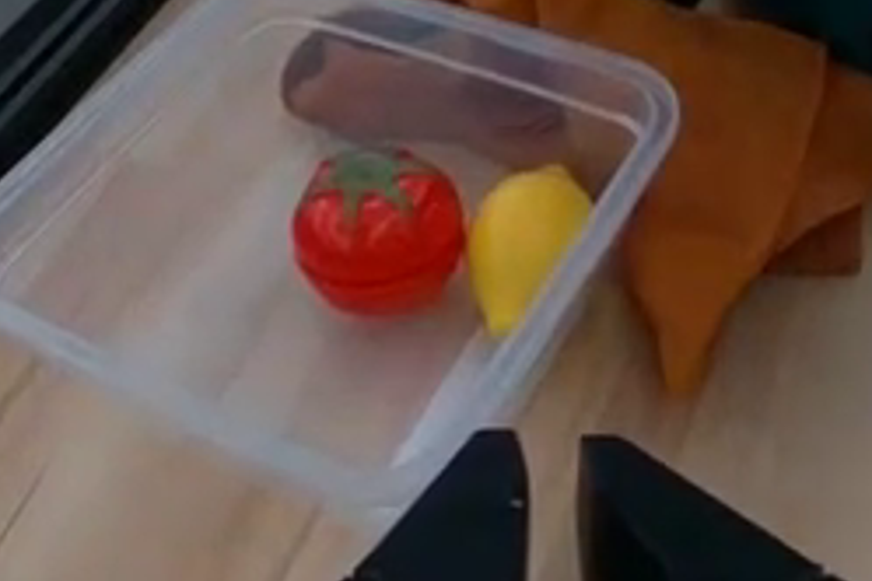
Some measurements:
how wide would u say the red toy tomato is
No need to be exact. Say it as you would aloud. Five centimetres
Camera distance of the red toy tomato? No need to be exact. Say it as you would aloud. Thirty-four centimetres
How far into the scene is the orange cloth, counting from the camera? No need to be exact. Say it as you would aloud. Thirty-five centimetres
